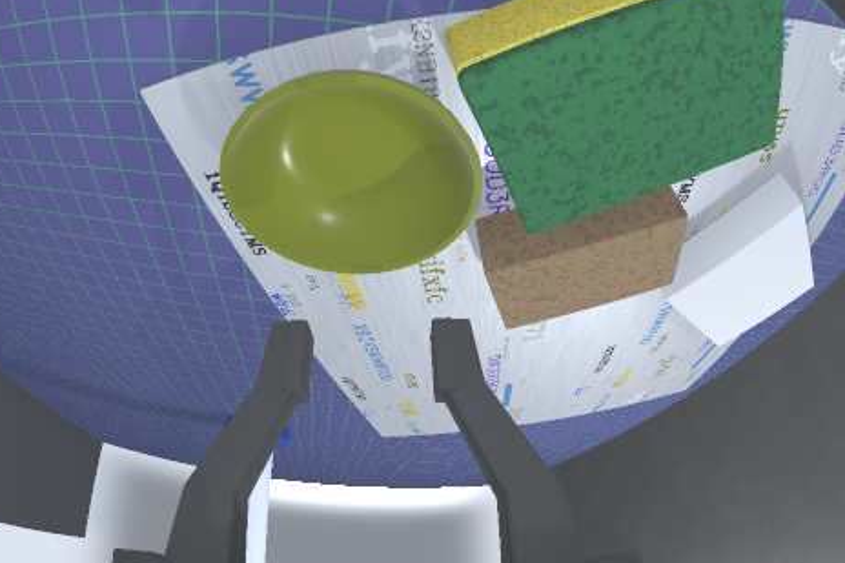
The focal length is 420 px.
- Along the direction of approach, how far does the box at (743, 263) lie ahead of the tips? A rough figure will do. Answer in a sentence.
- Measured along the approach axis, the fingertips are short of the box at (743, 263) by 5 cm.
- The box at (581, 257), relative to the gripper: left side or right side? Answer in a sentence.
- To bring the tool in line with the box at (581, 257), nudge it right.
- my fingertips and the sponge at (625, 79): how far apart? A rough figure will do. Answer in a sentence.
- From the fingertips, the distance to the sponge at (625, 79) comes to 10 cm.
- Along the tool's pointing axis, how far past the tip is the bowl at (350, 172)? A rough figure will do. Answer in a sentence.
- The along-axis distance from the fingertips to the bowl works out to 8 cm.
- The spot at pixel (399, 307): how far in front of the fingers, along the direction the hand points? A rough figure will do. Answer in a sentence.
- The along-axis distance from the fingertips to the spot at pixel (399, 307) works out to 8 cm.
